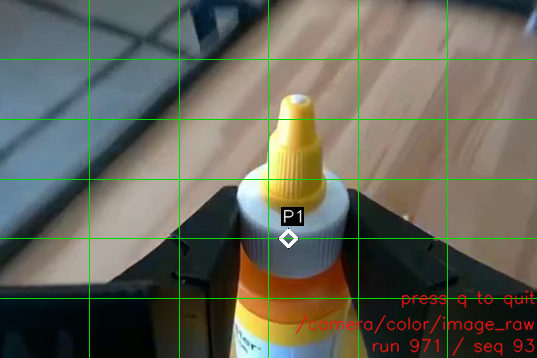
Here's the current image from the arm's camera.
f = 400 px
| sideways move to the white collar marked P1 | left: 0.004 m |
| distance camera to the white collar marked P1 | 0.084 m |
